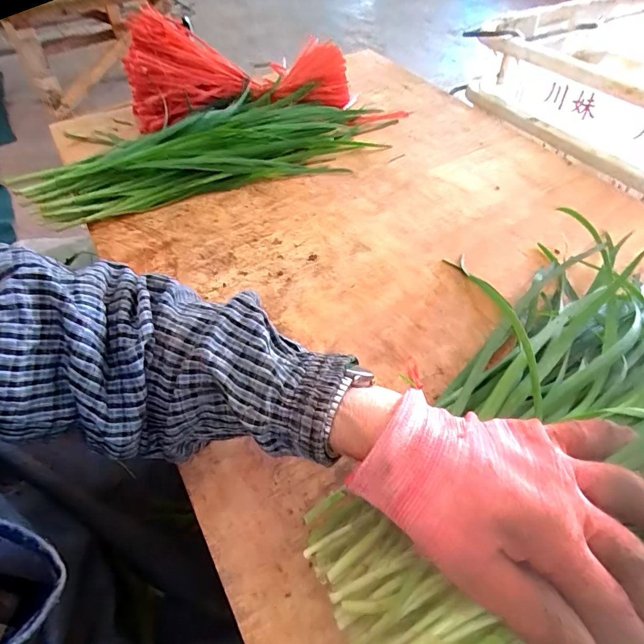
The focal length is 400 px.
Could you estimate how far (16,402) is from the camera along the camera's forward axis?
203 millimetres

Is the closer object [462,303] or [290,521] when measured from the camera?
[290,521]

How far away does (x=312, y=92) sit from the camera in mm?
589

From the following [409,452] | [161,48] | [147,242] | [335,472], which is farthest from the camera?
[161,48]

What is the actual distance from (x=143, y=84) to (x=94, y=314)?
1.503 ft

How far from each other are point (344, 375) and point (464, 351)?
18.1 centimetres

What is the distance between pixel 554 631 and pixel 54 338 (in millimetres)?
272

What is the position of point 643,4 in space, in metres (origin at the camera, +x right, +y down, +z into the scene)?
(0.669, -0.659, 0.848)

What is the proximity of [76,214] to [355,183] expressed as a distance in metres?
0.332

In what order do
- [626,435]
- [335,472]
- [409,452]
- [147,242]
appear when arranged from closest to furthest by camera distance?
[409,452], [626,435], [335,472], [147,242]

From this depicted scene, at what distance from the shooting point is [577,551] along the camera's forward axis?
16.8cm

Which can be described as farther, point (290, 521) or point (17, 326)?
point (290, 521)

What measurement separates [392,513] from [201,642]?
236 mm

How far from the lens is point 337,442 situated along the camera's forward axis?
217mm

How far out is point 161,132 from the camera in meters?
0.512

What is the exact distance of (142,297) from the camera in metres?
0.234

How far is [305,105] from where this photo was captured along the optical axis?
0.582 metres

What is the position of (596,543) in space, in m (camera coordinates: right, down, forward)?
(0.122, 0.099, 0.181)

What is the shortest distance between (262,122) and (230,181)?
0.110 meters

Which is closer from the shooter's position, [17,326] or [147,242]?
[17,326]

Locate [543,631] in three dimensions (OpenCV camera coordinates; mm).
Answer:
(91, 126, 166)

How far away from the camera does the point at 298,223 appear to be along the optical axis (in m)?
0.476

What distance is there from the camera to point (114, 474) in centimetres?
37.9
